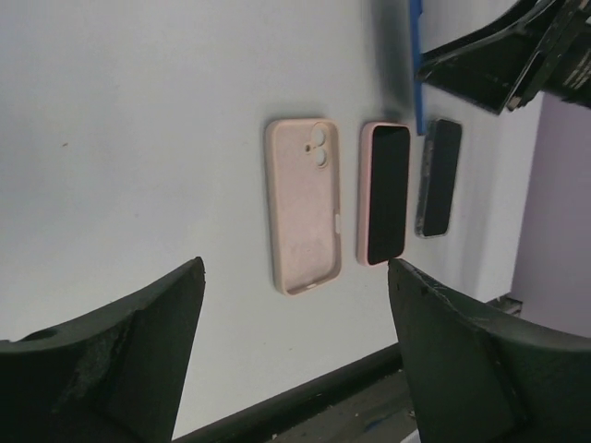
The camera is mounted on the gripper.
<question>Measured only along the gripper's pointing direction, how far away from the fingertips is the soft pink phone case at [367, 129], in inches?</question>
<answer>~8.4 inches</answer>
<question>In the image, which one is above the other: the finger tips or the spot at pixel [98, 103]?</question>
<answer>the spot at pixel [98, 103]</answer>
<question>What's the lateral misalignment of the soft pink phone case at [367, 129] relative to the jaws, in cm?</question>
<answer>7.0 centimeters to the right</answer>
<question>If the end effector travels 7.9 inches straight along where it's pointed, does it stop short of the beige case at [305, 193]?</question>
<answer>no</answer>
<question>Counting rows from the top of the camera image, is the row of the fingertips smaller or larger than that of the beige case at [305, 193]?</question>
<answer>larger</answer>
